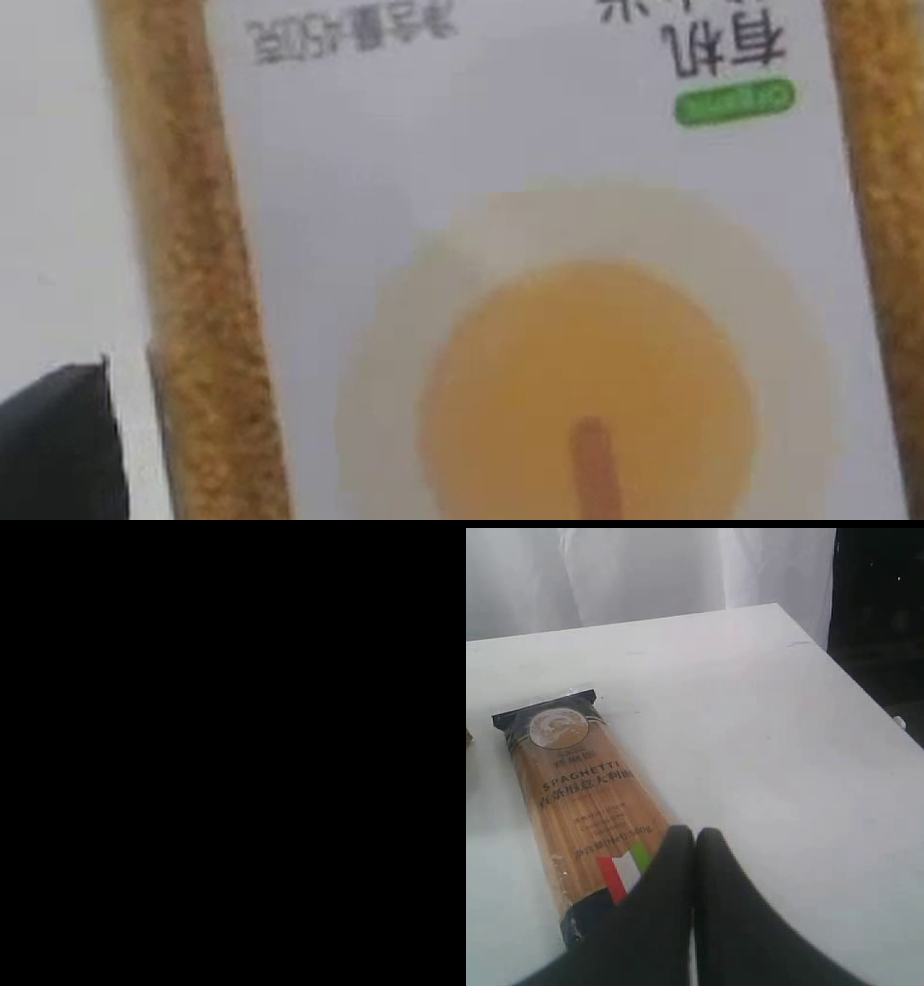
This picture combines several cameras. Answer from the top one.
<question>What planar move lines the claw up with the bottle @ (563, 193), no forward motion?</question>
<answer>0.001 metres left, 0.030 metres up</answer>
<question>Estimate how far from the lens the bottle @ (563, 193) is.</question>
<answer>Approx. 0.107 metres</answer>
